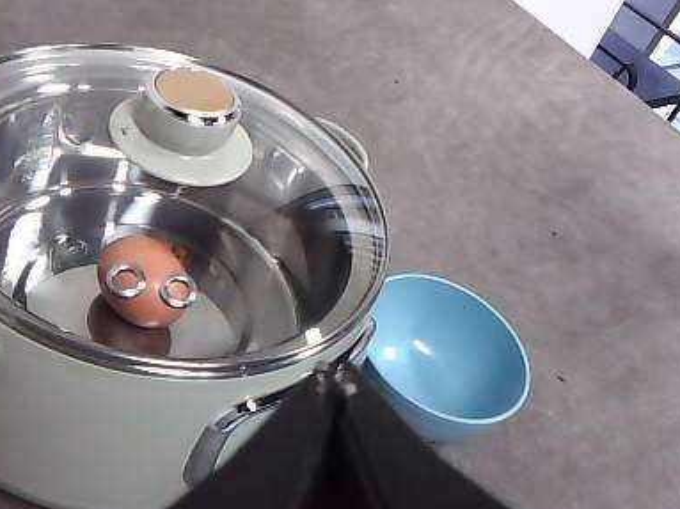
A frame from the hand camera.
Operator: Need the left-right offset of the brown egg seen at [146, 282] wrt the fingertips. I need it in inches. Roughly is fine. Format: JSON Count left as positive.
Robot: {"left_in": 4}
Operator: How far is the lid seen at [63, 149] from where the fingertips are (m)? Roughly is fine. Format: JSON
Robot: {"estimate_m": 0.36}
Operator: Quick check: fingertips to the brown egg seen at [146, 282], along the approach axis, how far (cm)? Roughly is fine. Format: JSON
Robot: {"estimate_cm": 27}
